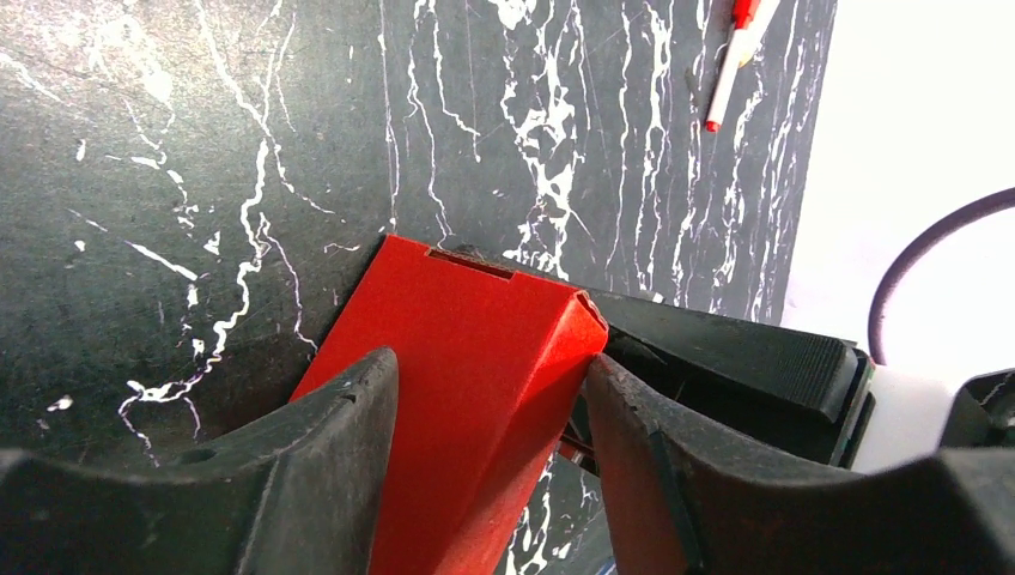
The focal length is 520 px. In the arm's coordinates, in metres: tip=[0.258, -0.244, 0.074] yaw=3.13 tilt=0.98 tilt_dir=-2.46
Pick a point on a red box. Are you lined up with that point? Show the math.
Red box: at (494, 332)
Going straight down, the gripper lands at: (489, 354)
Error right in the image ~ -0.003 m
Error up in the image ~ 0.010 m
Image right, in the arm's axes = (cos(yaw), sin(yaw)) = (cos(3.13), sin(3.13)) = (-1.000, 0.012)
Image up, in the arm's axes = (-sin(yaw), cos(yaw)) = (-0.012, -1.000)
Move = error right * image right + error up * image up = -0.003 * (-1.000, 0.012) + 0.010 * (-0.012, -1.000) = (0.003, -0.010) m
Target = tip + move = (0.258, -0.244) + (0.003, -0.010) = (0.261, -0.254) m
Distance to move = sqrt(0.003**2 + (-0.010)**2) = 0.010 m
Lined up (within 0.02 m)? 0.010 < 0.02, so yes
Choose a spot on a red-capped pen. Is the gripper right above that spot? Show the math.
Red-capped pen: at (730, 65)
Going straight down, the gripper lands at: (489, 354)
Error right in the image ~ 0.301 m
Error up in the image ~ 0.104 m
Image right, in the arm's axes = (cos(yaw), sin(yaw)) = (cos(3.13), sin(3.13)) = (-1.000, 0.012)
Image up, in the arm's axes = (-sin(yaw), cos(yaw)) = (-0.012, -1.000)
Move = error right * image right + error up * image up = 0.301 * (-1.000, 0.012) + 0.104 * (-0.012, -1.000) = (-0.302, -0.100) m
Target = tip + move = (0.258, -0.244) + (-0.302, -0.100) = (-0.044, -0.344) m
Distance to move = sqrt((-0.302)**2 + (-0.100)**2) = 0.318 m
Lined up (within 0.02 m)? 0.318 >= 0.02, so no
